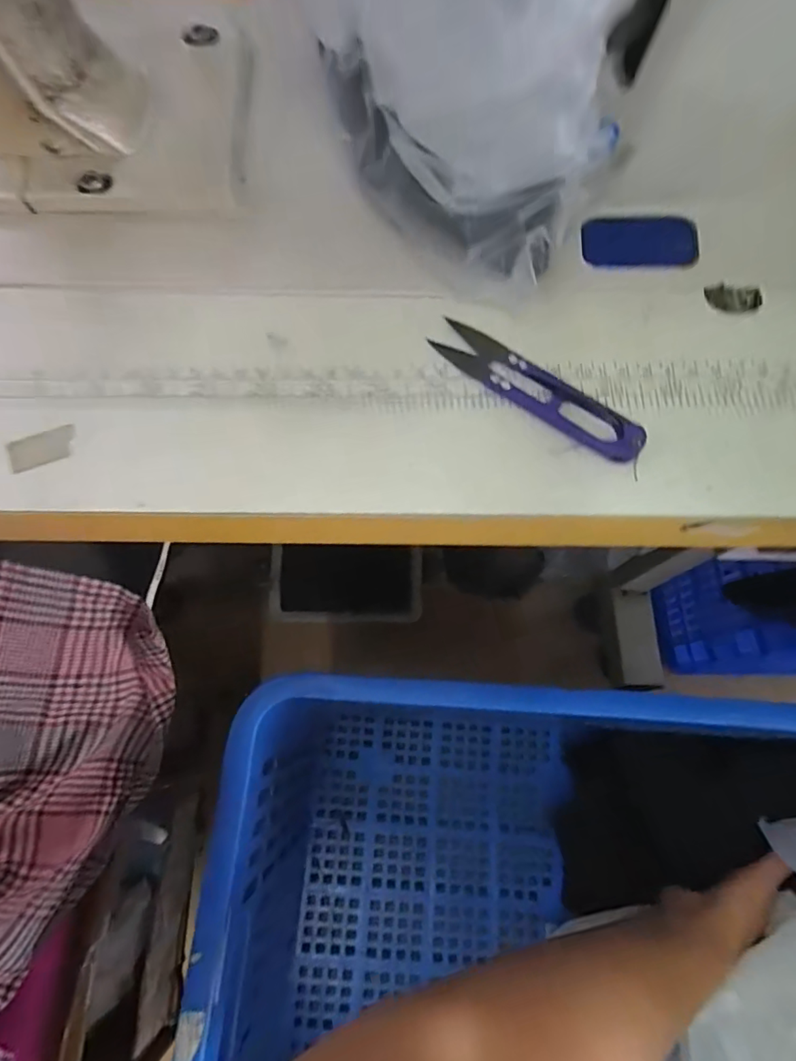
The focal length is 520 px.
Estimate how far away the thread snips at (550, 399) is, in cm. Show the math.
Endpoints: (428, 340), (634, 462)
True size ≈ 10.2 cm
Size in the image = √((634 - 428)² + (462 - 340)²) = 239 px
Distance = focal length × true size / size in the image = 520 × 10.2 / 239 = 22.2 cm
